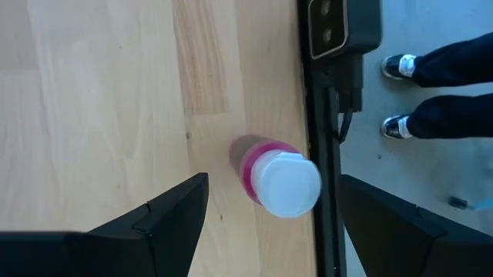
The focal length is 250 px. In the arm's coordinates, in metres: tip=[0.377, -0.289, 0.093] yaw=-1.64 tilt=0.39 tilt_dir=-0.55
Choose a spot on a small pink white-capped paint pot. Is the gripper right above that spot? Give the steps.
Small pink white-capped paint pot: at (277, 178)
Going straight down, the gripper lands at: (271, 184)
Gap right in the image ≈ 0.001 m
Gap up in the image ≈ 0.003 m
Image right, in the arm's axes = (cos(yaw), sin(yaw)) = (cos(-1.64), sin(-1.64)) = (-0.069, -0.998)
Image up, in the arm's axes = (-sin(yaw), cos(yaw)) = (0.998, -0.069)
Move = gap right × image right + gap up × image up = 0.001 × (-0.069, -0.998) + 0.003 × (0.998, -0.069) = (0.003, -0.001) m
Target = tip + move = (0.377, -0.289) + (0.003, -0.001) = (0.380, -0.290) m
Length of the move = √(0.003² + (-0.001)²) = 0.003 m
Lined up (within 0.02 m)? 0.003 < 0.02, so yes
